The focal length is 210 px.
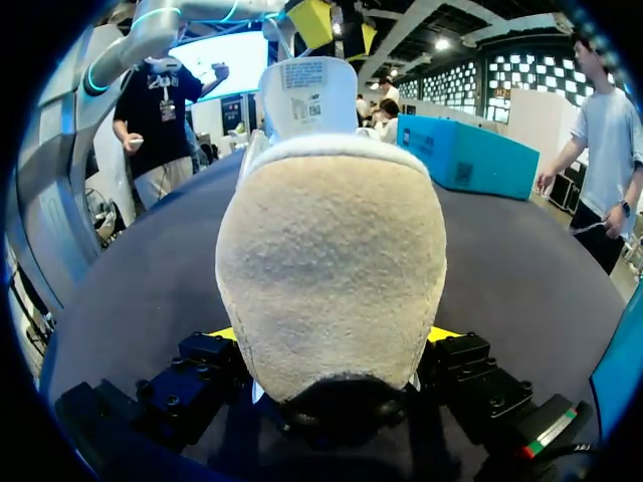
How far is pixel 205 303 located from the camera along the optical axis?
0.148 metres

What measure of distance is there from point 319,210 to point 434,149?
0.458m

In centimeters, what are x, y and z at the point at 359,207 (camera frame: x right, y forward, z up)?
(0.6, 4.9, 0.9)

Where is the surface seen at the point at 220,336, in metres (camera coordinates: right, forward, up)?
(-0.048, 0.073, -0.038)

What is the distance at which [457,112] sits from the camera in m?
4.340

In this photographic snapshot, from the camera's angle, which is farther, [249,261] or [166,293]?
[166,293]

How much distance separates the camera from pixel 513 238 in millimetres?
232

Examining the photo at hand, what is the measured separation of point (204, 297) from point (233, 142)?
15.197 ft

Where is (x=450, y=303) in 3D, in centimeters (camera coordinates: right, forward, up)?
(9.5, 15.1, -4.7)

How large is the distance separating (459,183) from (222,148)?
4596mm

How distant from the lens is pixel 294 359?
0.054m

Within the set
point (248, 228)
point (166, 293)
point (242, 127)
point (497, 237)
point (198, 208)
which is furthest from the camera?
point (242, 127)

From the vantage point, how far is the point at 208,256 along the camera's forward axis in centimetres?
19.9

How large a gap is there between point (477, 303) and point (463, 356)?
11.5 centimetres

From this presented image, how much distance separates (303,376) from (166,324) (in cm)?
15.2

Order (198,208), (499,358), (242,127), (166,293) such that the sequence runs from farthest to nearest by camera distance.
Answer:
(242,127) > (198,208) > (166,293) > (499,358)

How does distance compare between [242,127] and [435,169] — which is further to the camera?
[242,127]

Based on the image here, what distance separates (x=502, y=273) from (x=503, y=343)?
94mm

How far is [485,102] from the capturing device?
3612 mm

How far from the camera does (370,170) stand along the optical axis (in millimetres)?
49

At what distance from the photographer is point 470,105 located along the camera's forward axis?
157.81 inches

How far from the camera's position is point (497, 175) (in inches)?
13.65

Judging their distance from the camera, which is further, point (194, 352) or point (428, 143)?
point (428, 143)
